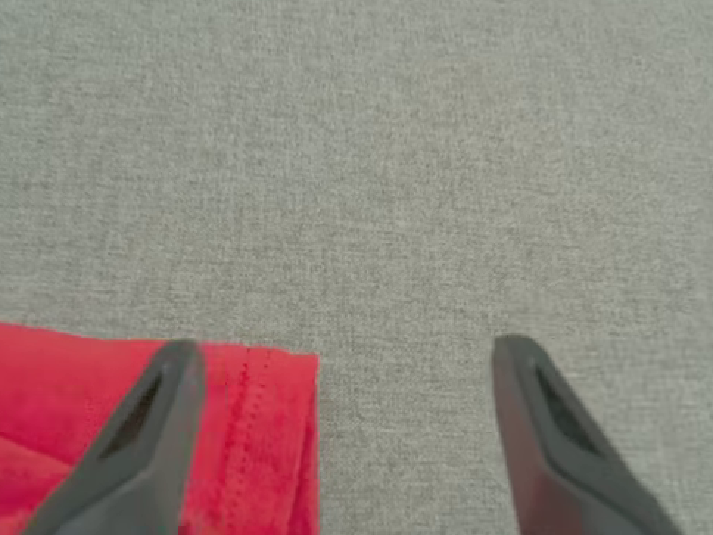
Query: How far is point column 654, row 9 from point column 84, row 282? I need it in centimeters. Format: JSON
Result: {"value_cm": 24.8}
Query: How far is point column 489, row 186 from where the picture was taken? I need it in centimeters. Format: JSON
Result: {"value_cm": 23.2}
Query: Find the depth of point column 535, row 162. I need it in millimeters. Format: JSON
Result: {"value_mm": 241}
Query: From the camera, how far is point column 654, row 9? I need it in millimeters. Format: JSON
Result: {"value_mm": 303}
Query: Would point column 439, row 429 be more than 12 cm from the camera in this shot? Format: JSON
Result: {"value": true}
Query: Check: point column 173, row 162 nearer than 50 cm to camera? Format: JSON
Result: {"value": true}
